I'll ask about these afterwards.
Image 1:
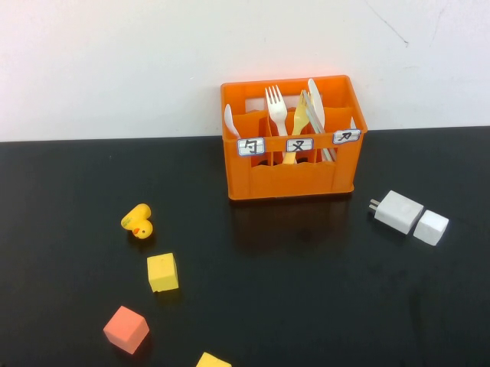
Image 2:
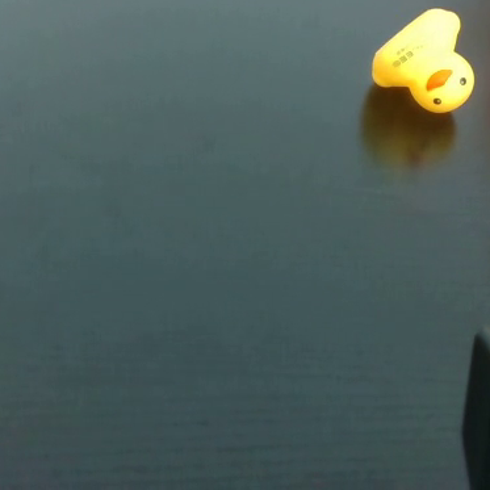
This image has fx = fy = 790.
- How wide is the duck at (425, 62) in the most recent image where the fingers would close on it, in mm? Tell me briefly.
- 43 mm, roughly.
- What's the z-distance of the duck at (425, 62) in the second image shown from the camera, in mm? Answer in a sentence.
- That's 378 mm.
